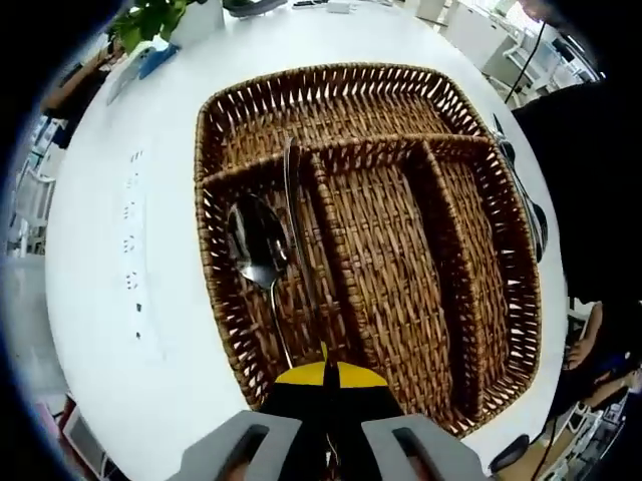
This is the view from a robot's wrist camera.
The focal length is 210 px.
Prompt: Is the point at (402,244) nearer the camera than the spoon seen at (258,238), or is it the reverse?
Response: The spoon seen at (258,238).

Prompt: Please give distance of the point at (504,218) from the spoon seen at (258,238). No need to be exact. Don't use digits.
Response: Two hundred seventeen millimetres.

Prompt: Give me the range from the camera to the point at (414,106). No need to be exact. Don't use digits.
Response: One hundred seventy-nine millimetres.

